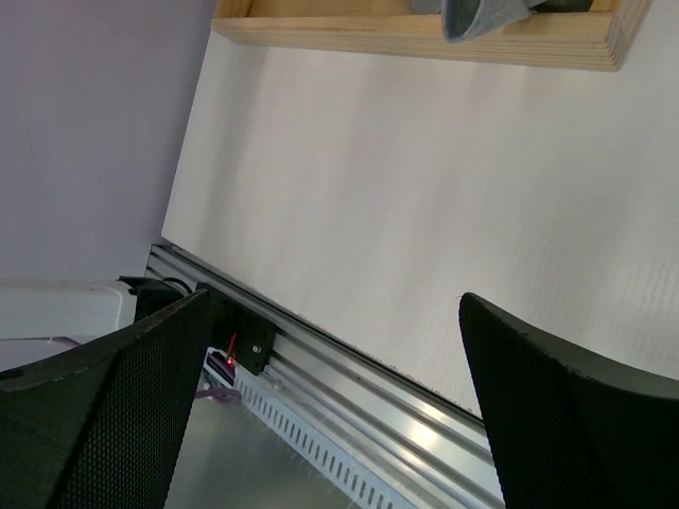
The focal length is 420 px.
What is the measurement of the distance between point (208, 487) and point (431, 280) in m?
0.444

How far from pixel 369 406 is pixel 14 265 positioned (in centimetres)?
61.5

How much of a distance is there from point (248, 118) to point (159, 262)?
327mm

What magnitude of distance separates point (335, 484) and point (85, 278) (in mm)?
577

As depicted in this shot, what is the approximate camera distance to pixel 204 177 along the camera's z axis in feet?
2.254

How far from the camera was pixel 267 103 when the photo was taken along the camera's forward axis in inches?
23.08

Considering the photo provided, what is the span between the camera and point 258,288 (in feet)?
1.813

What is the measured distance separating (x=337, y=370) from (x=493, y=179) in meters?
0.247

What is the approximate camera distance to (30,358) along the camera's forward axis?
27.23 inches

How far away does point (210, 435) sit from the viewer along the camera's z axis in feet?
1.919

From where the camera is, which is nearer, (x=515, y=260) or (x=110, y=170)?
(x=515, y=260)

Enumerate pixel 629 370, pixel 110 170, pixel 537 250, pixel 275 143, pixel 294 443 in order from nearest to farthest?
1. pixel 629 370
2. pixel 537 250
3. pixel 294 443
4. pixel 275 143
5. pixel 110 170

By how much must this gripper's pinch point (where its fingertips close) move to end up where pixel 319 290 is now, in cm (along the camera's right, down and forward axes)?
(-2.1, 2.3, 32.5)

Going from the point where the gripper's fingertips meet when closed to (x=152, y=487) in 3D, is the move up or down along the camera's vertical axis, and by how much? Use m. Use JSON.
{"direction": "down", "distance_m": 0.042}

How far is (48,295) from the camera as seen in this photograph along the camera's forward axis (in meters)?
0.401

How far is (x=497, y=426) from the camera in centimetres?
11.7

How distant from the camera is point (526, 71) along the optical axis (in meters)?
0.340

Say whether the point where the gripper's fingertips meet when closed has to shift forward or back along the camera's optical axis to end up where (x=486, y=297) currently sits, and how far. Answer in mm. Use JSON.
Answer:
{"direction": "forward", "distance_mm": 192}

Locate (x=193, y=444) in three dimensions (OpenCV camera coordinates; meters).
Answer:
(-0.219, 0.284, 0.613)

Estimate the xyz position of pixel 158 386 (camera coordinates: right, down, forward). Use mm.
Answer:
(-48, 35, 108)

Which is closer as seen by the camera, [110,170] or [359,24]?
[359,24]

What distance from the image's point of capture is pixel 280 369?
50.5 centimetres

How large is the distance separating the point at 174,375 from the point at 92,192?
71.4 cm

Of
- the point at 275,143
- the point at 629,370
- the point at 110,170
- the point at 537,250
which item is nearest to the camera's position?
the point at 629,370

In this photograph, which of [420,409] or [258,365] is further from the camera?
[258,365]

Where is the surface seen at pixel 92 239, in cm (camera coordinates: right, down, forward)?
(-43.6, -2.6, 72.4)

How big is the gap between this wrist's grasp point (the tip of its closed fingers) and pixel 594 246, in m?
0.234
